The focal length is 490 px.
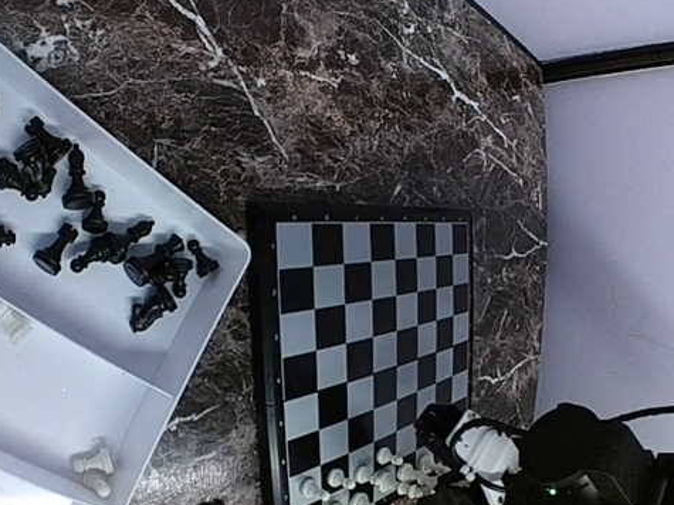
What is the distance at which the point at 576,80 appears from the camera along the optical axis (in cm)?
77.0

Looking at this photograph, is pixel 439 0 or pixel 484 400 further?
pixel 484 400

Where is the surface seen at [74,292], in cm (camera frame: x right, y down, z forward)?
(-15.0, 2.3, 25.0)

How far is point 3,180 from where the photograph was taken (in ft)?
0.69

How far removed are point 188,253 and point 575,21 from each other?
0.66 m

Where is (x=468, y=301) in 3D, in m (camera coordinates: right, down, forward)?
(0.143, 0.053, 0.515)

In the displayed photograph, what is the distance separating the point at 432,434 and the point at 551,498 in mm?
107

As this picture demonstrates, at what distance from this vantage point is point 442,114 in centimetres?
51.1

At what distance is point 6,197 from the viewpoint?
221 mm

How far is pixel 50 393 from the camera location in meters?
0.24

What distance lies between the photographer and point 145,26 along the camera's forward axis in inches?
10.96

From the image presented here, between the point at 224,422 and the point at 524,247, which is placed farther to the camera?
the point at 524,247

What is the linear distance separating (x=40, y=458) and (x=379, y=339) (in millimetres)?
280

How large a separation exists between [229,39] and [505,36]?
1.672ft

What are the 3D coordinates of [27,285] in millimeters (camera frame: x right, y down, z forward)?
(-170, 18, 231)

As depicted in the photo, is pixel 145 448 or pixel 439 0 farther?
pixel 439 0

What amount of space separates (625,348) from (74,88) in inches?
31.31

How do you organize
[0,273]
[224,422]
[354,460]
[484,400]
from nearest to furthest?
[0,273]
[224,422]
[354,460]
[484,400]

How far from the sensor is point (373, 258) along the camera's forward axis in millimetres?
405

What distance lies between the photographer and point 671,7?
52.6cm

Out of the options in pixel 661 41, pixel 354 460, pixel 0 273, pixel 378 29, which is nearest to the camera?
pixel 0 273

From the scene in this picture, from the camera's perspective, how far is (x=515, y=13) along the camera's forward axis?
2.040 feet

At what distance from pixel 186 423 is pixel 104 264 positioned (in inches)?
4.72
